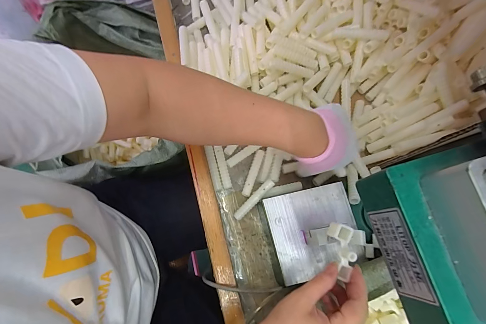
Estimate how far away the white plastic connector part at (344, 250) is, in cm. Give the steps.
Opposite edges: (339, 223), (345, 283)
Real size ≈ 6.5 cm
Size in the image = √((345 - 339)² + (283 - 223)²) = 60 px
Focal length ≈ 270 px
Distance from the camera = focal length × real size / size in the image = 270 × 6.5 / 60 = 29.2 cm
